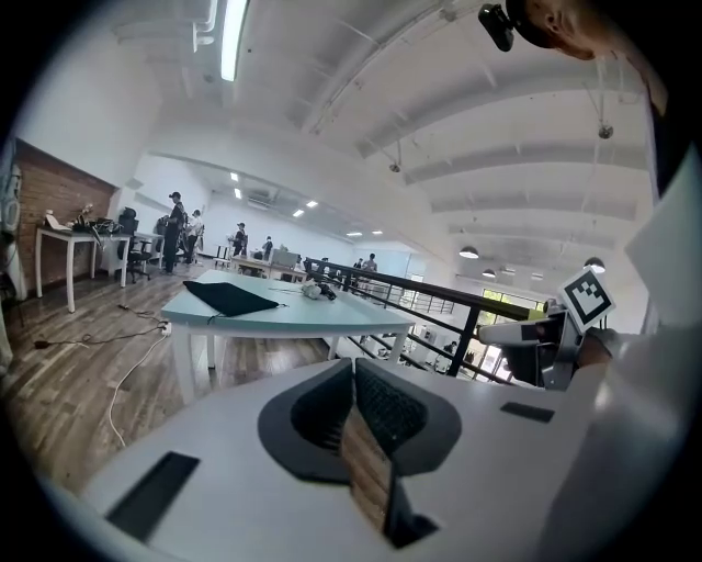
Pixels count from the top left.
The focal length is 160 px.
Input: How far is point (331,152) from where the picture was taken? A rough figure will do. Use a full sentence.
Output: From the lens, point (331,152) is about 2.9 metres away.
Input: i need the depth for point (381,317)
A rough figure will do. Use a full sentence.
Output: The distance from the camera to point (381,317) is 0.9 metres.
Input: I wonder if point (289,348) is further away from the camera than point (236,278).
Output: yes
